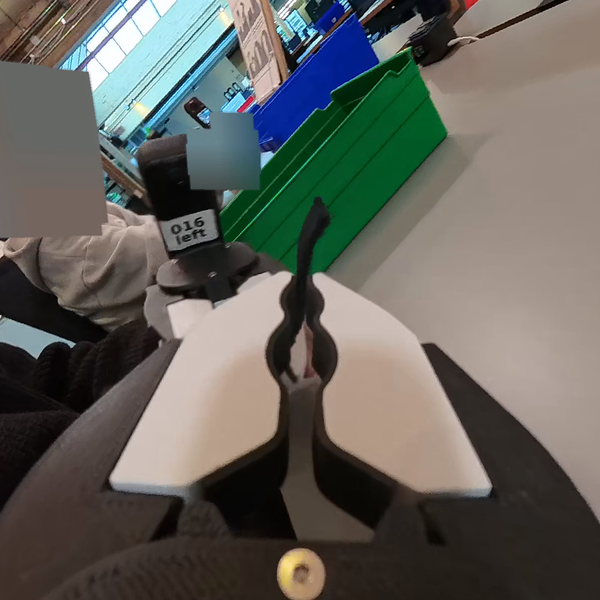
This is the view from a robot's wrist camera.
> Of the blue bin seen at (318, 72) and the black fabric strap seen at (312, 231), which sits deeper in the scene?
the blue bin
> From the camera, how far is the spot at pixel (376, 325) (cm)?
approximately 10.3 cm
> Work out how far the black fabric strap seen at (312, 231) is from the spot at pixel (341, 339). (Unit: cm)
approximately 4.3 cm
> Out of the spot at pixel (553, 218) and the spot at pixel (47, 268), which one is the farther away?
the spot at pixel (47, 268)
> Work out how far the spot at pixel (341, 339) is from the camera's viewpoint. (Unit: cm)
approximately 9.8 cm
> Which is at less depth: the spot at pixel (137, 184) or the spot at pixel (393, 84)?
the spot at pixel (393, 84)
> In this picture, how far from the camera is the spot at pixel (180, 504) (cm)?
approximately 6.3 cm
